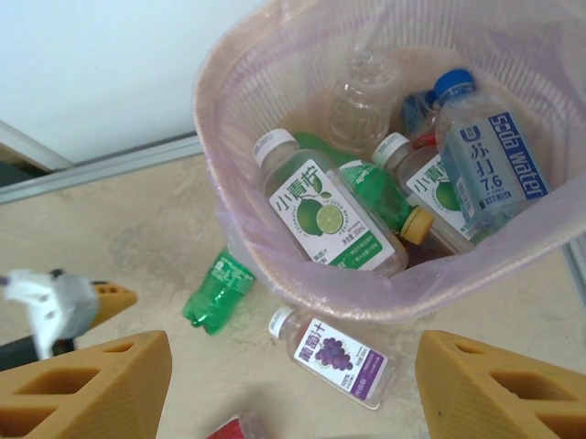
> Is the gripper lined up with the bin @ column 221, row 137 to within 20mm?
Nope
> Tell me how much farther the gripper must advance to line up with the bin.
About 200mm
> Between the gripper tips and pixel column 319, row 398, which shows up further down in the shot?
Pixel column 319, row 398
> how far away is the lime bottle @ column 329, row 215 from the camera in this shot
About 285mm
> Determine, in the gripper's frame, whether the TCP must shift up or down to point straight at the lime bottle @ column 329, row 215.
Down
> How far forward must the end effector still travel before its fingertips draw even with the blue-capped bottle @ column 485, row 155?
About 204mm
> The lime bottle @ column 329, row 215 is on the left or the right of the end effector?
Right
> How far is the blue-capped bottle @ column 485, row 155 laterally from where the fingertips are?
Right: 148mm
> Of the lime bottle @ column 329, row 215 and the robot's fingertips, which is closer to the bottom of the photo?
The robot's fingertips
